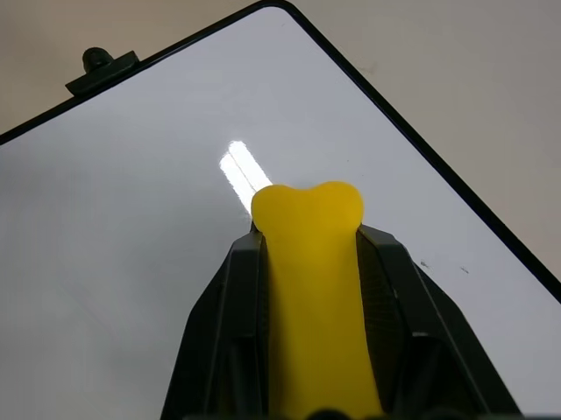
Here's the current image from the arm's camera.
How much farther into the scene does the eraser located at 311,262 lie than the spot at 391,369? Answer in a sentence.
The eraser located at 311,262 is farther by 0.9 inches.
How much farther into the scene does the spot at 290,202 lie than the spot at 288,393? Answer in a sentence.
The spot at 290,202 is farther by 0.8 inches.
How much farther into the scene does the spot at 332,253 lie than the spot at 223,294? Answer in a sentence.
The spot at 332,253 is farther by 0.9 inches.
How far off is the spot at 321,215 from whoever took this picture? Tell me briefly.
Depth: 3.9 inches.
